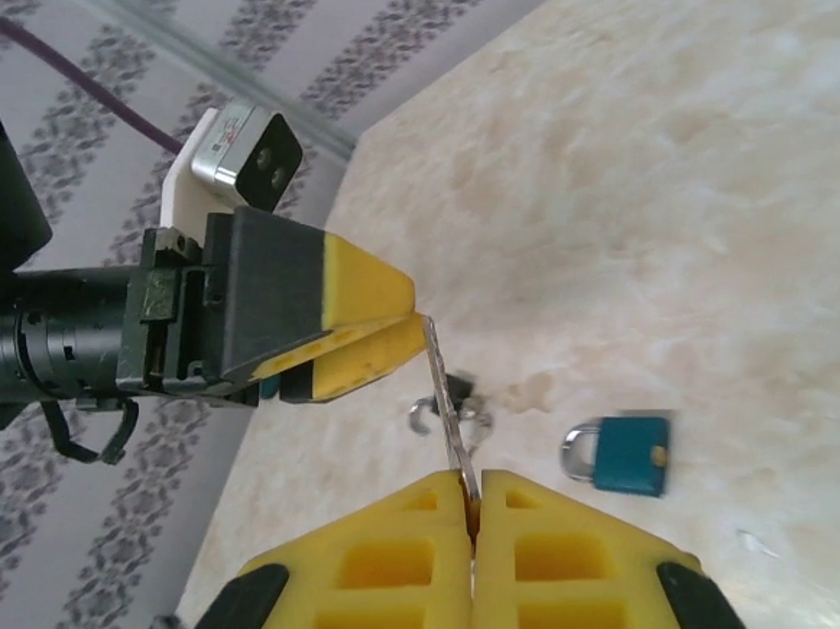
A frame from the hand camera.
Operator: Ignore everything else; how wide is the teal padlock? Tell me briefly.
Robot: roughly 1.4in
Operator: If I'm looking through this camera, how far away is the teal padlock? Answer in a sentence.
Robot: I'd say 10.8in.
